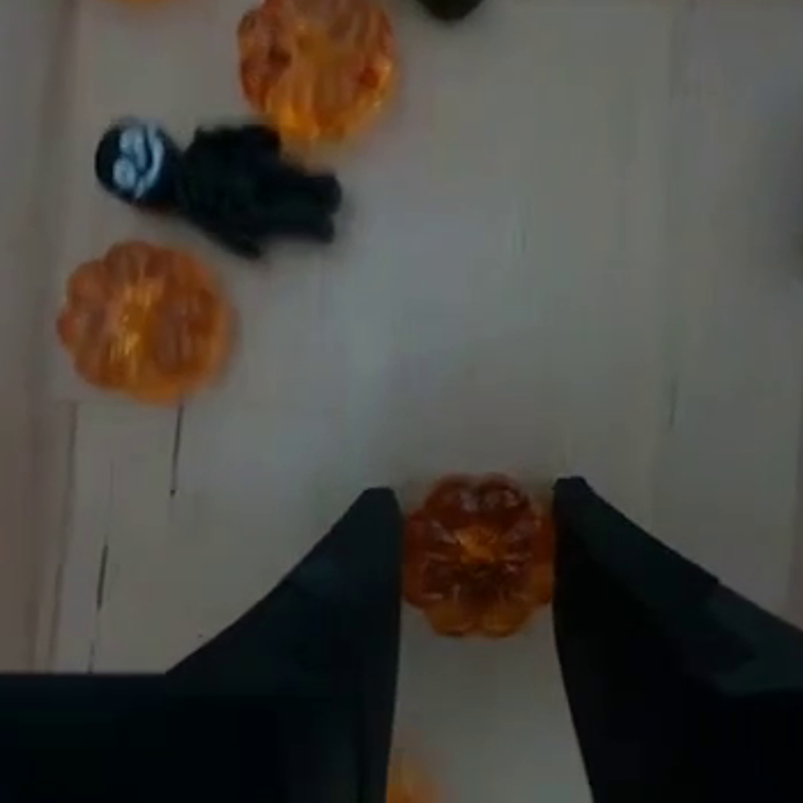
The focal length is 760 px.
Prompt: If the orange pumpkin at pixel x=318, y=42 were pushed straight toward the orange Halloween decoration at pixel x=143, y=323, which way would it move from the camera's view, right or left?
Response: left

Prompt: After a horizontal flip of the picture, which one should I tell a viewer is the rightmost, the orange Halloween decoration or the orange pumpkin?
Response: the orange Halloween decoration

